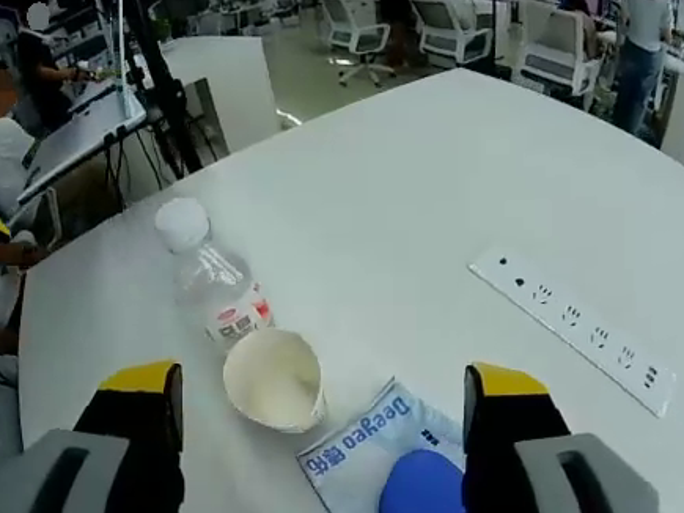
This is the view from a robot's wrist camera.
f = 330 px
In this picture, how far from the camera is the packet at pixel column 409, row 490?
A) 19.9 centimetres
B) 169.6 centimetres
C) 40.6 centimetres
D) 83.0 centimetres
A) 19.9 centimetres

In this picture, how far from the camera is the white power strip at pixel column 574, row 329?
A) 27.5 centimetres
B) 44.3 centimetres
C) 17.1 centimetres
A) 27.5 centimetres

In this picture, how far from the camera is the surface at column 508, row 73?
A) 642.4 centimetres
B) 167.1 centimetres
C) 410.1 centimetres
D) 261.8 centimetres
D) 261.8 centimetres

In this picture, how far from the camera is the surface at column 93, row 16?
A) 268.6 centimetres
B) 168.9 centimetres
A) 268.6 centimetres

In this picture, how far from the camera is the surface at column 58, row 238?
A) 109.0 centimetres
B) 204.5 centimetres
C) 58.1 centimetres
A) 109.0 centimetres

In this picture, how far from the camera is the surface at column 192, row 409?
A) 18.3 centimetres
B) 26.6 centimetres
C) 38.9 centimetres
B) 26.6 centimetres

